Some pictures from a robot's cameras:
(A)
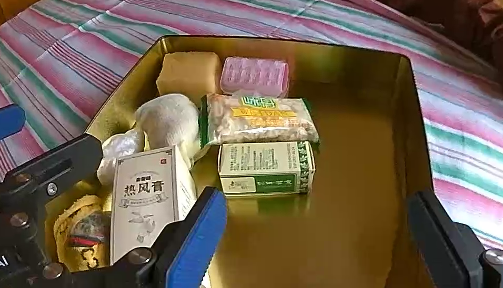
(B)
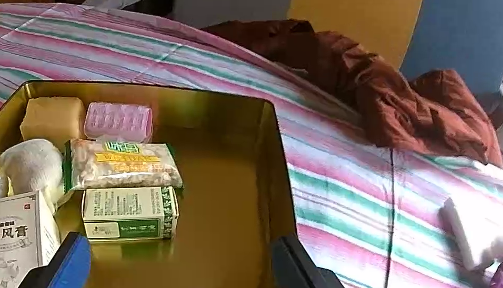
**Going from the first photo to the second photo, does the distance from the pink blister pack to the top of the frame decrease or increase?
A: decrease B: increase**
B

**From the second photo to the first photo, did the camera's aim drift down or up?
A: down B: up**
A

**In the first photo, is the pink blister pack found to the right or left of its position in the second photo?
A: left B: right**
B

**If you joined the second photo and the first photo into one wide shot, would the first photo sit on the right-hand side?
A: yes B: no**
B

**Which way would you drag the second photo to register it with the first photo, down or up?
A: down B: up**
B

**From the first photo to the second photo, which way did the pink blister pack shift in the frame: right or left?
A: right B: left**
B

